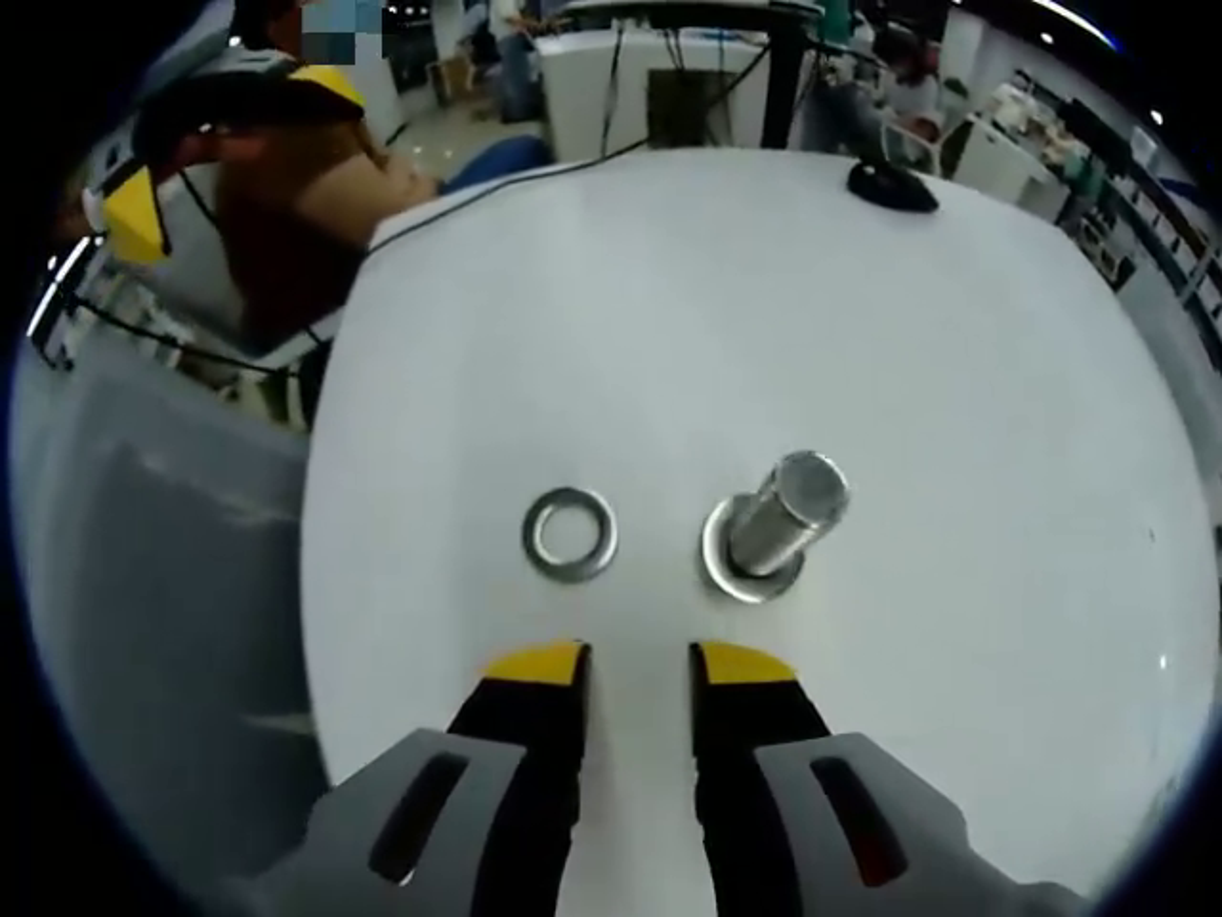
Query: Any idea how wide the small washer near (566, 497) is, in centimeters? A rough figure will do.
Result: about 4cm
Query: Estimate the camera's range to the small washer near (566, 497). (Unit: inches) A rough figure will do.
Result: about 6in
